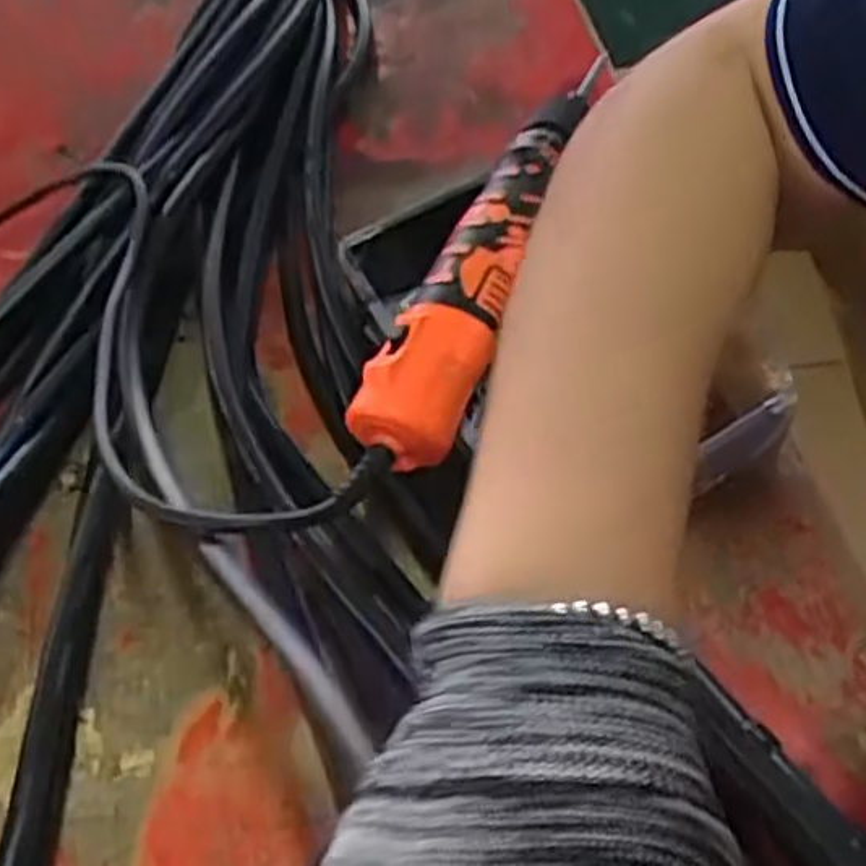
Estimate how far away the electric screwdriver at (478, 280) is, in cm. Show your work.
Opposite edges: (597, 58), (413, 469)
Real span across the line of sight ≈ 20.3 cm
Span in pixels = √((597 − 413)² + (469 − 58)²) = 450 px
Focal length ≈ 1070 px
Distance = focal length × real span / span in pixels = 1070 × 20.3 / 450 = 48.3 cm
